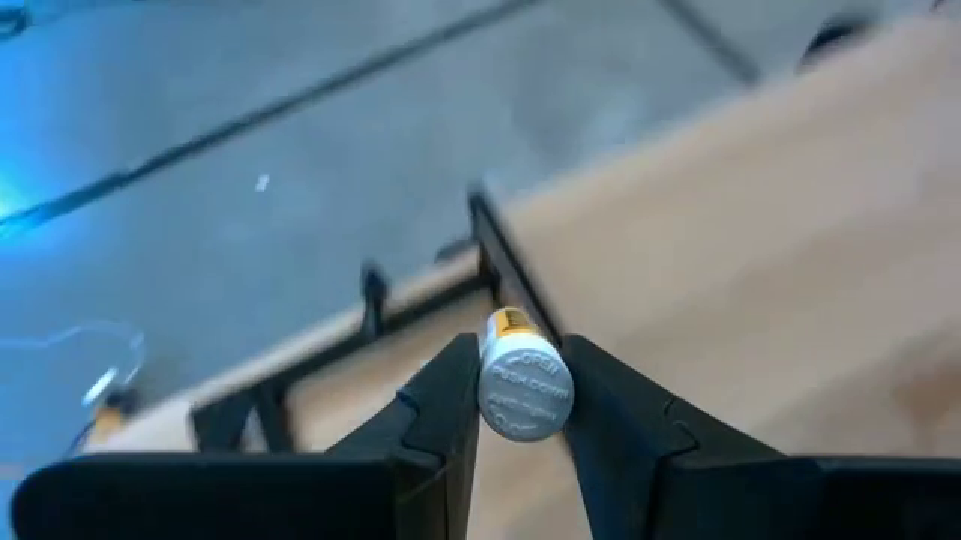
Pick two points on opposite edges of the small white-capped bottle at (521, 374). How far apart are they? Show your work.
Physical size: about 1.6 cm
Edges: (481, 374), (569, 374)
Apparent size = 569 - 481 = 88 px
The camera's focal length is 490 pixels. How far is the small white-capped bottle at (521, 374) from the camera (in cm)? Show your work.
Depth = focal length * physical size / apparent size = 490 * 1.6 / 88 = 8.9 cm
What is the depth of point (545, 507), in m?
0.40
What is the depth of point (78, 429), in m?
1.31
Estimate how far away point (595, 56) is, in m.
1.67
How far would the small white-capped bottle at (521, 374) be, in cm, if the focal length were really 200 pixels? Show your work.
Depth = focal length * physical size / apparent size = 200 * 1.6 / 88 = 3.6 cm
